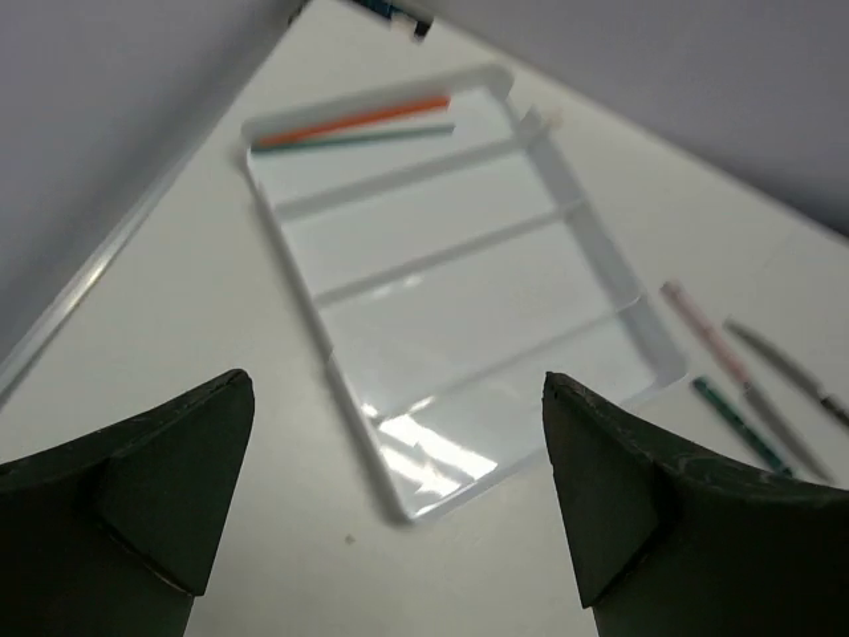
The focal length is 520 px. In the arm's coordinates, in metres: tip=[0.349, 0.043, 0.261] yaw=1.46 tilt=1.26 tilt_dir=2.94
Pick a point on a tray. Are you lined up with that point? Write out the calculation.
Tray: at (455, 266)
Spot straight below the gripper: (321, 465)
Gap right in the image ≈ 0.102 m
Gap up in the image ≈ 0.167 m
Image right, in the arm's axes = (cos(yaw), sin(yaw)) = (cos(1.46), sin(1.46)) = (0.111, 0.994)
Image up, in the arm's axes = (-sin(yaw), cos(yaw)) = (-0.994, 0.111)
Move = gap right × image right + gap up × image up = 0.102 × (0.111, 0.994) + 0.167 × (-0.994, 0.111) = (-0.155, 0.120) m
Target = tip + move = (0.349, 0.043) + (-0.155, 0.120) = (0.194, 0.163) m
Distance to move = √((-0.155)² + 0.120²) = 0.196 m
Lined up (within 0.02 m)? 0.196 ≥ 0.02, so no
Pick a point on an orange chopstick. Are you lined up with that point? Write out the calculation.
Orange chopstick: at (441, 102)
Spot straight below the gripper: (321, 465)
Gap right in the image ≈ 0.089 m
Gap up in the image ≈ 0.337 m
Image right, in the arm's axes = (cos(yaw), sin(yaw)) = (cos(1.46), sin(1.46)) = (0.111, 0.994)
Image up, in the arm's axes = (-sin(yaw), cos(yaw)) = (-0.994, 0.111)
Move = gap right × image right + gap up × image up = 0.089 × (0.111, 0.994) + 0.337 × (-0.994, 0.111) = (-0.325, 0.126) m
Target = tip + move = (0.349, 0.043) + (-0.325, 0.126) = (0.024, 0.169) m
Distance to move = √((-0.325)² + 0.126²) = 0.349 m
Lined up (within 0.02 m)? 0.349 ≥ 0.02, so no
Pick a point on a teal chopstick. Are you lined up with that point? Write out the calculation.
Teal chopstick: at (703, 385)
Spot straight below the gripper: (321, 465)
Gap right in the image ≈ 0.336 m
Gap up in the image ≈ 0.078 m
Image right, in the arm's axes = (cos(yaw), sin(yaw)) = (cos(1.46), sin(1.46)) = (0.111, 0.994)
Image up, in the arm's axes = (-sin(yaw), cos(yaw)) = (-0.994, 0.111)
Move = gap right × image right + gap up × image up = 0.336 × (0.111, 0.994) + 0.078 × (-0.994, 0.111) = (-0.040, 0.343) m
Target = tip + move = (0.349, 0.043) + (-0.040, 0.343) = (0.309, 0.386) m
Distance to move = √((-0.040)² + 0.343²) = 0.345 m
Lined up (within 0.02 m)? 0.345 ≥ 0.02, so no
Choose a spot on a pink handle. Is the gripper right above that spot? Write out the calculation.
Pink handle: at (679, 299)
Spot straight below the gripper: (321, 465)
Gap right in the image ≈ 0.326 m
Gap up in the image ≈ 0.160 m
Image right, in the arm's axes = (cos(yaw), sin(yaw)) = (cos(1.46), sin(1.46)) = (0.111, 0.994)
Image up, in the arm's axes = (-sin(yaw), cos(yaw)) = (-0.994, 0.111)
Move = gap right × image right + gap up × image up = 0.326 × (0.111, 0.994) + 0.160 × (-0.994, 0.111) = (-0.123, 0.342) m
Target = tip + move = (0.349, 0.043) + (-0.123, 0.342) = (0.226, 0.385) m
Distance to move = √((-0.123)² + 0.342²) = 0.363 m
Lined up (within 0.02 m)? 0.363 ≥ 0.02, so no
